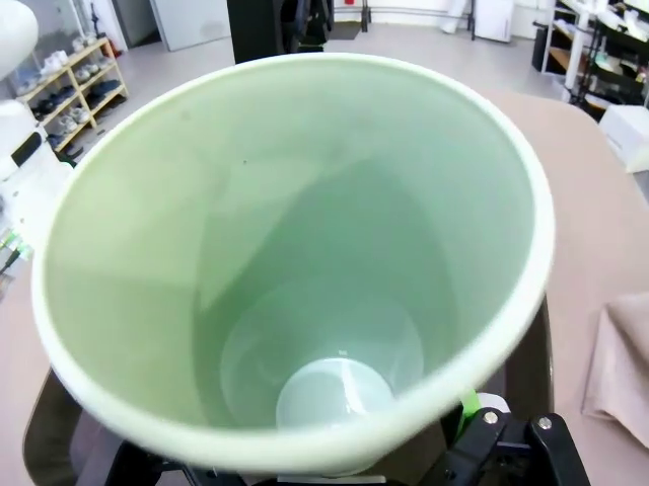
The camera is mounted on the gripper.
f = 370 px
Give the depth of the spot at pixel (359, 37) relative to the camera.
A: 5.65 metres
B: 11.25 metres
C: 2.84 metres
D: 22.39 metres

C: 2.84 metres

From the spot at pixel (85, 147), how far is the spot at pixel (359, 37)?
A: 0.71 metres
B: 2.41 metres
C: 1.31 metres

B: 2.41 metres

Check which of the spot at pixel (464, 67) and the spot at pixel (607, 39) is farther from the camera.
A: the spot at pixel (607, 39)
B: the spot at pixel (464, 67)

B: the spot at pixel (464, 67)

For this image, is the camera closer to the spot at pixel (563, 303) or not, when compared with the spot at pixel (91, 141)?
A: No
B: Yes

B: Yes

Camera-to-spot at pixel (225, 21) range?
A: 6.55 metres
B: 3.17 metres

B: 3.17 metres

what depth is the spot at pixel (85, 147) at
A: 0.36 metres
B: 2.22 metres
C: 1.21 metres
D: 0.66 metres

B: 2.22 metres

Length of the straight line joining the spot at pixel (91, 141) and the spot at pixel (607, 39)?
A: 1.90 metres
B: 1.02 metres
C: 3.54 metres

C: 3.54 metres

